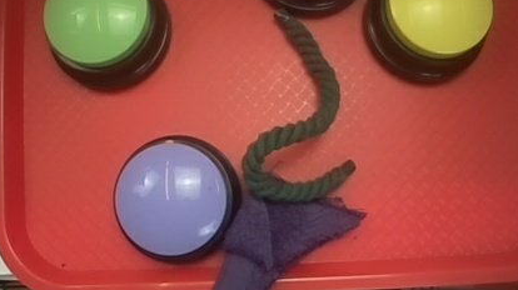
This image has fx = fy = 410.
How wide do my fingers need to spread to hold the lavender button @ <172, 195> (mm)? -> 75mm
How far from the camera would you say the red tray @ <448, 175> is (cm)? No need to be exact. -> 29cm
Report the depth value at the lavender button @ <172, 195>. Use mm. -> 253mm
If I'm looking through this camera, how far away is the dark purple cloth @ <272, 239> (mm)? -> 264mm
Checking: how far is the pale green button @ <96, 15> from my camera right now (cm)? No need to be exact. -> 25cm
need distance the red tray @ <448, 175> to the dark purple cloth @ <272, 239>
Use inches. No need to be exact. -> 5in
